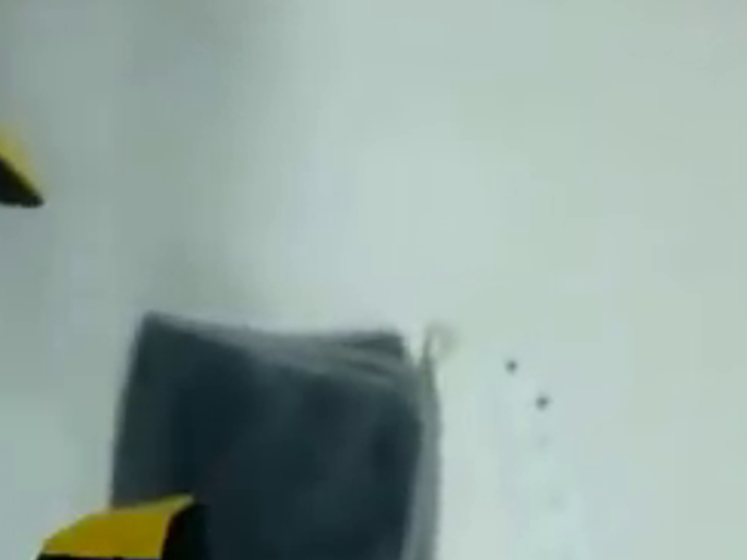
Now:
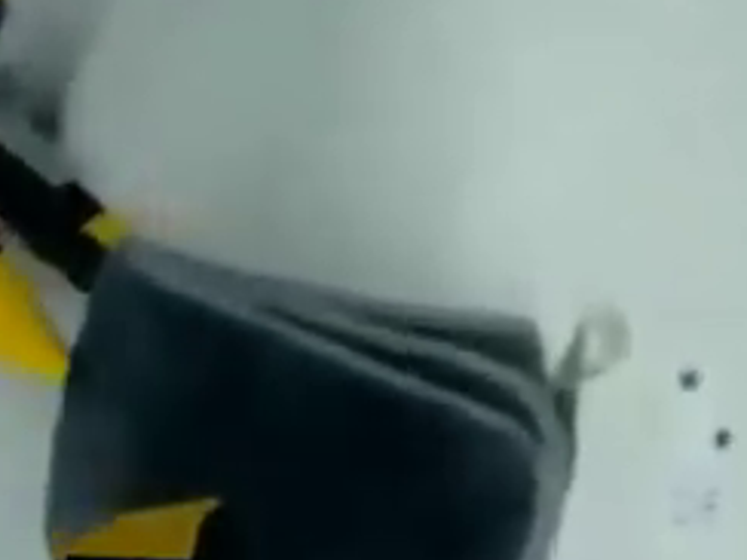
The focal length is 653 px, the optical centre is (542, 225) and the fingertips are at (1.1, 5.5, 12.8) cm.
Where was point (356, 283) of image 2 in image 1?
[253, 319]
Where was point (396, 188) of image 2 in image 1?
[284, 255]
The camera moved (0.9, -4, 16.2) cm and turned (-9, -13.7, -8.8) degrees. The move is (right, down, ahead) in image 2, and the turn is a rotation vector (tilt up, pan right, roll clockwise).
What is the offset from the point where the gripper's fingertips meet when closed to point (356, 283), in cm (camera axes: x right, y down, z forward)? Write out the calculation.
Same point in image 1: (253, 319)
Lens distortion: too large to triangulate
Estimated depth ≈ 27.4 cm
Right of the camera ≈ -8.0 cm
Down from the camera ≈ 2.5 cm
Offset = (right, down, depth) - fingertips = (-8.0, 2.5, 27.4) - (1.1, 5.5, 12.8) = (-9.1, -3.0, 14.6) cm
Between the fingers? no
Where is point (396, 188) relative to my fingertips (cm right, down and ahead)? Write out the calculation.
Same point in image 1: (284, 255)
Lens distortion: too large to triangulate
Estimated depth ≈ 28.7 cm
Right of the camera = (x - centre x) · depth / focal length = (396 - 542) · 28.7 / 653 = -6.4 cm
Down from the camera = (y - centre y) · depth / focal length = (188 - 225) · 28.7 / 653 = -1.6 cm
Offset = (right, down, depth) - fingertips = (-6.4, -1.6, 28.7) - (1.1, 5.5, 12.8) = (-7.5, -7.1, 15.9) cm
Between the fingers? no
